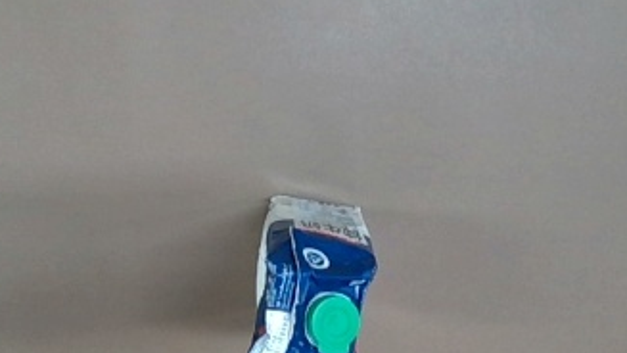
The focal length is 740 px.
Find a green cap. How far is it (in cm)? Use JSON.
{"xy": [330, 325], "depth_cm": 42.9}
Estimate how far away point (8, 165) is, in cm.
62.1
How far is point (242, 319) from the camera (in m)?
0.641
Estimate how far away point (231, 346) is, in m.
0.644
